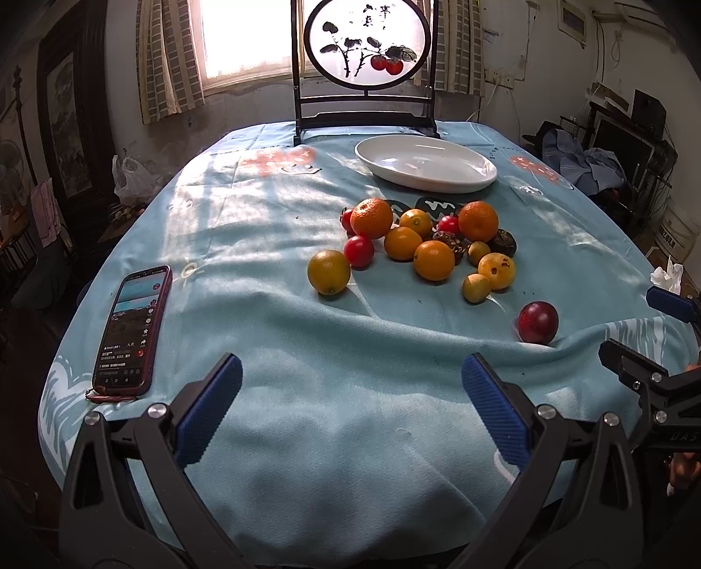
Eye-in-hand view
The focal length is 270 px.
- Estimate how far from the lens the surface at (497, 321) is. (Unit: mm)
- 213 millimeters from the camera.
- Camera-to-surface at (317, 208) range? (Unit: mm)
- Maybe 348 millimeters.
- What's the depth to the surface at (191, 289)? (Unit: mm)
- I'd estimate 246 millimeters.
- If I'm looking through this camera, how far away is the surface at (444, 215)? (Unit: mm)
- Approximately 340 millimeters.
